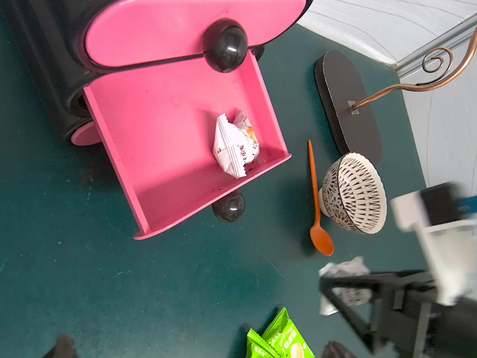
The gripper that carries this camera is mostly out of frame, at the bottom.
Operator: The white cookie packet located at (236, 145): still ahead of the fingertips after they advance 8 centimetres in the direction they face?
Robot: Yes.
